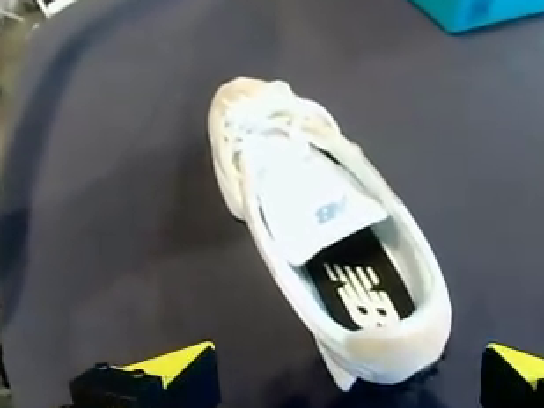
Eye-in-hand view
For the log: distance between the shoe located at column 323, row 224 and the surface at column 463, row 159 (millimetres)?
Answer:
188 mm
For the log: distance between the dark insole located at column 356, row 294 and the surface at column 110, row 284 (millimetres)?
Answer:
232 mm
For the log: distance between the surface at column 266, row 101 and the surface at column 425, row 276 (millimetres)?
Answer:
172 mm
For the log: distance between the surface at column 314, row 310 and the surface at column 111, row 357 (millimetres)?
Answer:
214 mm
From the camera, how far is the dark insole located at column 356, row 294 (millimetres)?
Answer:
235 mm
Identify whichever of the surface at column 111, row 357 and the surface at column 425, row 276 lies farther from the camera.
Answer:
the surface at column 111, row 357
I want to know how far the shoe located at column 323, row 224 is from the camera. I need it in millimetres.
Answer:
207 mm
